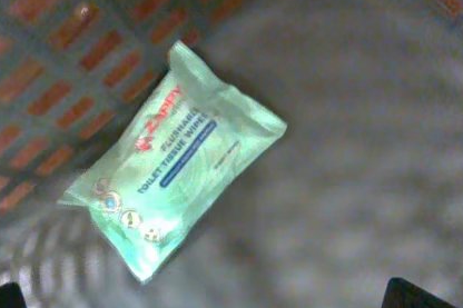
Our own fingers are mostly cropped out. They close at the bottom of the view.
Prompt: Move the end effector until it points at the teal packet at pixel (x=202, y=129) — how far in each direction, sideways and vertical (centimetres)?
Response: left 0.2 / up 0.2

Prompt: Distance of the teal packet from the lens (centimetres)? Leave out the unit.
Response: 21.1

